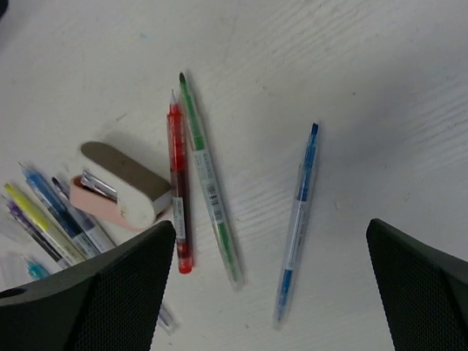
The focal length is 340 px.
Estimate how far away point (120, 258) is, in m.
0.100
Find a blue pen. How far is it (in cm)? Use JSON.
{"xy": [36, 180], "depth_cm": 24.4}
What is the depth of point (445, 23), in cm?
16.2
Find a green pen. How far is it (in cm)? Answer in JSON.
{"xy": [200, 153], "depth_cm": 20.5}
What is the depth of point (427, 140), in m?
0.181
